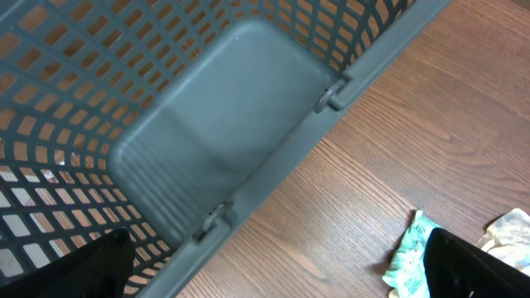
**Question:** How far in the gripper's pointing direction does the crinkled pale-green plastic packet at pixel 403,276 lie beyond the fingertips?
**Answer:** 0.167 metres.

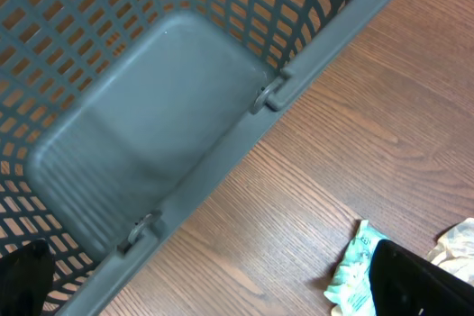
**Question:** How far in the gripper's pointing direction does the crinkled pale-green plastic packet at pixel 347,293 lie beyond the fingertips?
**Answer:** 0.166 metres.

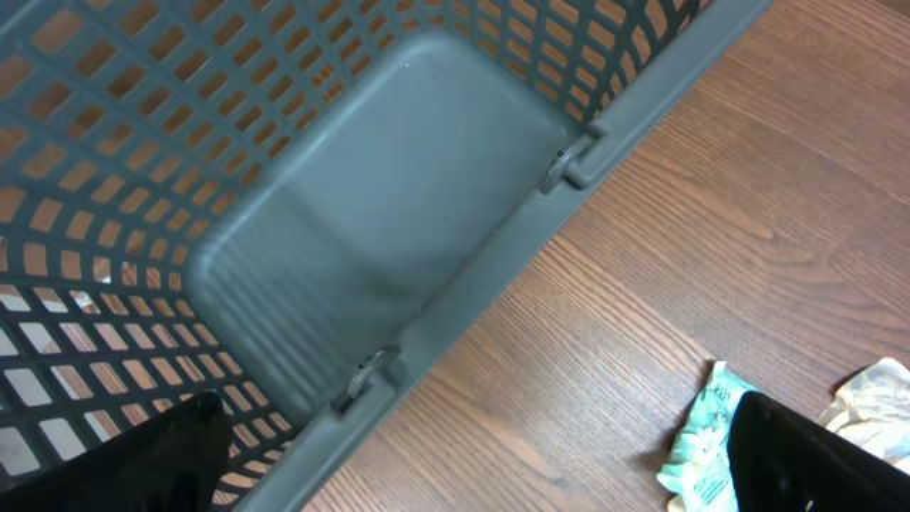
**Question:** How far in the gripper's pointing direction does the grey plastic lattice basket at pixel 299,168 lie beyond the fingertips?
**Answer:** 0.370 metres.

